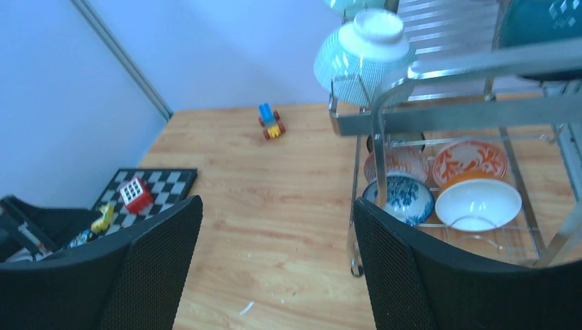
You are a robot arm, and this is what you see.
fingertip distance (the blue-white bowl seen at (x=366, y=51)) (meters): 0.194
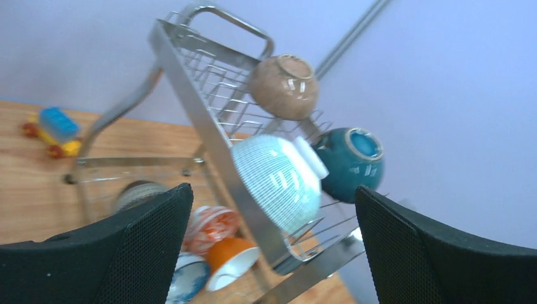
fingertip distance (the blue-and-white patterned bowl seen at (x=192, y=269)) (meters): 0.394
